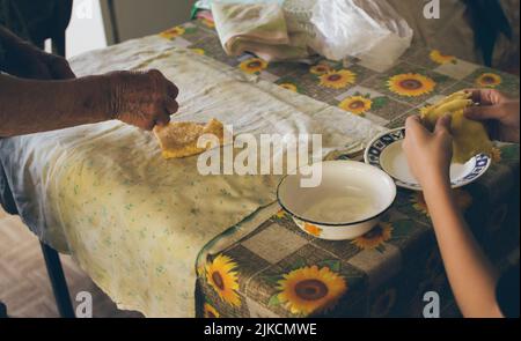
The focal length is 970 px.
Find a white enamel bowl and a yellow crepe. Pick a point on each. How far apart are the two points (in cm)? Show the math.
White enamel bowl: at (337, 199), depth ≈ 171.3 cm
Yellow crepe: at (460, 126), depth ≈ 160.9 cm
Gap in the image plane ≈ 23.2 cm
Depth gap = 171.3 − 160.9 = 10.4 cm
Straight-line distance = √(gap in the image plane² + depth gap²) = √(23.2² + 10.4²) = 25.4 cm
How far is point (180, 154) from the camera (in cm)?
185.4
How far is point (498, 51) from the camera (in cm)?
228.9
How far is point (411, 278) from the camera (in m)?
1.666
